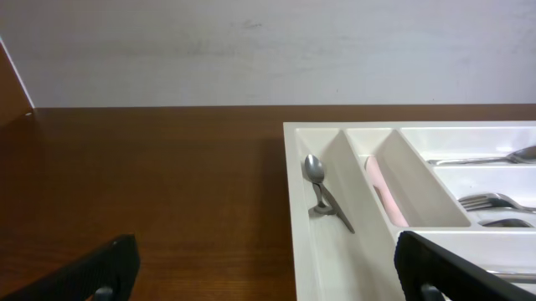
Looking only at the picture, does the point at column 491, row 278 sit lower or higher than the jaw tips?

lower

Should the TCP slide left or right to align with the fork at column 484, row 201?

right

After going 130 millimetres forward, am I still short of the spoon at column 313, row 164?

yes

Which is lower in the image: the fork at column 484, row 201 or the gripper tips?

the gripper tips

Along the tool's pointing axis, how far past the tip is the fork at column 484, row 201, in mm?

198 millimetres

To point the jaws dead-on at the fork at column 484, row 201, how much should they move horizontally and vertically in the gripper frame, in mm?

263 millimetres right / 127 millimetres down

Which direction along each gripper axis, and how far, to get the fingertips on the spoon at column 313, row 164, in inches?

2.5 inches right / 4.5 inches down / 10.6 inches forward

